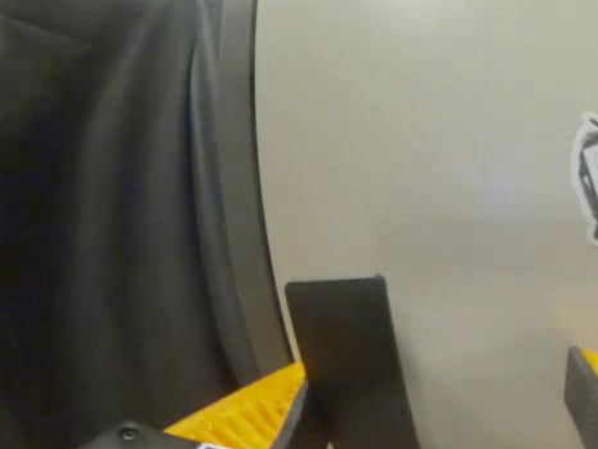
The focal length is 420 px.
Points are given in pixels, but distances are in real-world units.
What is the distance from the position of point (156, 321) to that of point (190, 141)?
17.20 inches

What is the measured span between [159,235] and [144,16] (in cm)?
53.4

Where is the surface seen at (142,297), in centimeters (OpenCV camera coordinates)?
(-30.4, 15.4, 74.8)

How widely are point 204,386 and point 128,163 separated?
500 mm

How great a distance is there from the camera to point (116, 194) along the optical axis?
2.418 ft

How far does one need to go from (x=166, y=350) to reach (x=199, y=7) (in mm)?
914

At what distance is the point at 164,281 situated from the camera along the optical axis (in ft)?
2.620

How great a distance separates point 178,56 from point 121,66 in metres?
0.200

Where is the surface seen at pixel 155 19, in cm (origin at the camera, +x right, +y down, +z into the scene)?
(-38.1, -50.0, 83.7)

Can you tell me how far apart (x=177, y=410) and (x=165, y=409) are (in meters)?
0.025

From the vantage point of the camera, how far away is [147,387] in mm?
700

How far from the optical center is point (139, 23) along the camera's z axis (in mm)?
787

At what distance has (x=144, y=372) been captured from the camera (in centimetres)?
70.8

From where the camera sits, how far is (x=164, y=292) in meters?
0.791

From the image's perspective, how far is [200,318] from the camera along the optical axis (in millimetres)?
848

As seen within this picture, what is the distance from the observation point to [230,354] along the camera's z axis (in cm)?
85.6

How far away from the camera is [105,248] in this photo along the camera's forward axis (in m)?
0.697

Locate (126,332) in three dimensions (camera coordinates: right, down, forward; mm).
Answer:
(-329, 217, 701)
